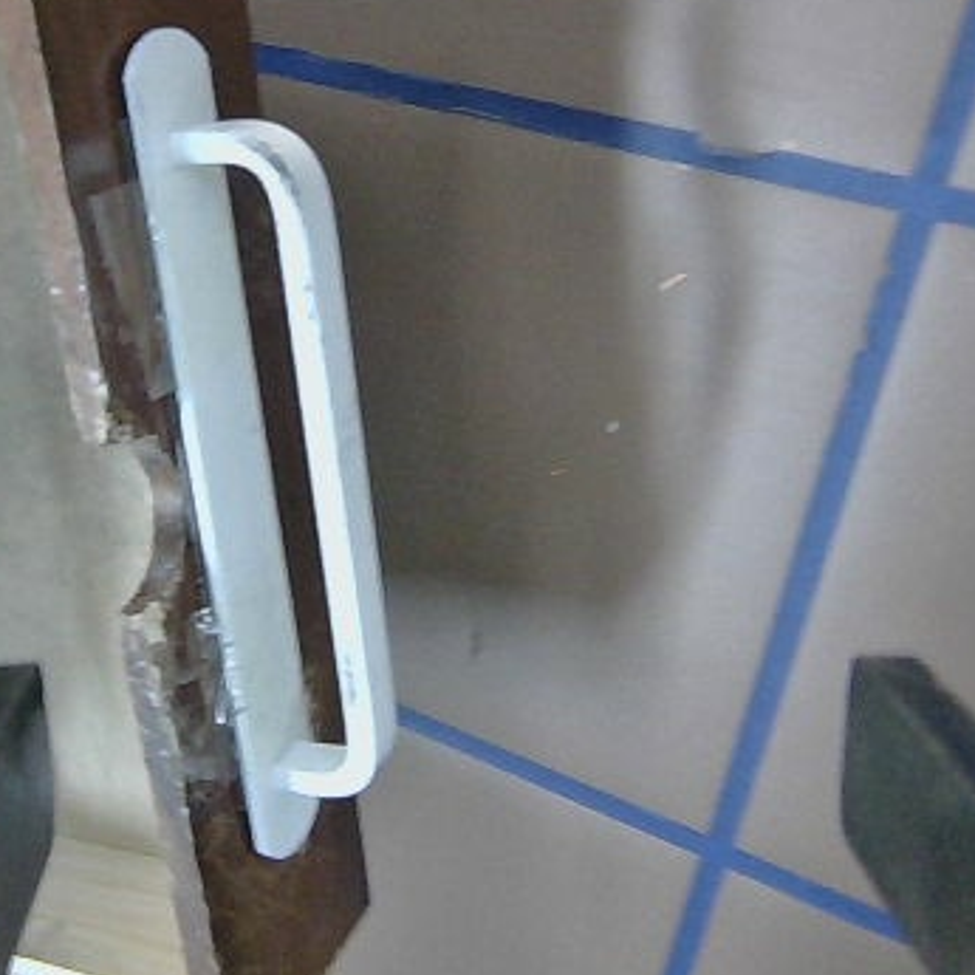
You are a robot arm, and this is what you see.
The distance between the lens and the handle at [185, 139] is 0.280 metres.
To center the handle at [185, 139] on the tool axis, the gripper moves 0.048 metres to the left and 0.059 metres up.
